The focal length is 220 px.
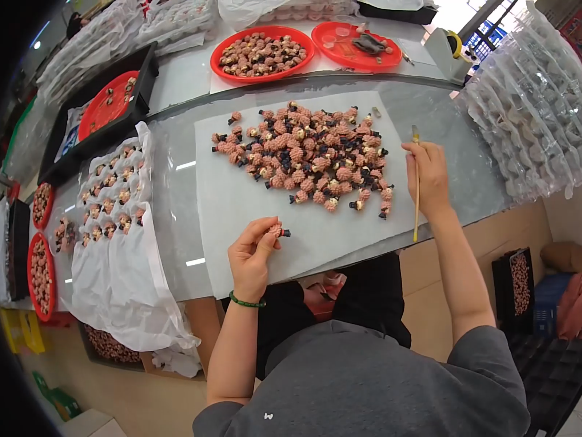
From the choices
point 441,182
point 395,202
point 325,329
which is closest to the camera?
point 441,182

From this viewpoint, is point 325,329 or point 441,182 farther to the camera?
point 325,329

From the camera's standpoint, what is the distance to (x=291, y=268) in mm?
346

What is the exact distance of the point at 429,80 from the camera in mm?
463

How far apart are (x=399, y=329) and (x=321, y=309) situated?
23.7 cm

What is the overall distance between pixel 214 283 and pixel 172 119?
0.366 meters

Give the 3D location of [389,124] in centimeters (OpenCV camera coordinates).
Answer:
(20.0, -20.1, 40.7)

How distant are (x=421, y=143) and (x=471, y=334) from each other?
0.296 metres

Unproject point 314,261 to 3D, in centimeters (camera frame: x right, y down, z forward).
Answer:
(3.6, 6.8, 34.6)

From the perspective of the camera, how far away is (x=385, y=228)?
1.149 ft

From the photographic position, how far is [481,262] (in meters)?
1.130

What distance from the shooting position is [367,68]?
459 mm

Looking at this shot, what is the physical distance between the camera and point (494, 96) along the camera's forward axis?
0.291 metres

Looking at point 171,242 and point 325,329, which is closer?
point 171,242

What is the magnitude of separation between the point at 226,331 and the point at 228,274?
0.089 metres

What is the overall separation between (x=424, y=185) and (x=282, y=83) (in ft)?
1.238

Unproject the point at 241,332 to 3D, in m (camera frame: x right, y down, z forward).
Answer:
(-0.076, 0.160, 0.285)

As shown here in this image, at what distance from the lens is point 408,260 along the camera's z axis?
110.8 centimetres

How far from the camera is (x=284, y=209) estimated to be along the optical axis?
0.363 metres

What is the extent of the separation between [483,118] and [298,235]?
0.551 m

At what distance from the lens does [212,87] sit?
1.435 feet

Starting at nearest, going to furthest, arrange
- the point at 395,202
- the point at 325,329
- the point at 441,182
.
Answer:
1. the point at 441,182
2. the point at 395,202
3. the point at 325,329
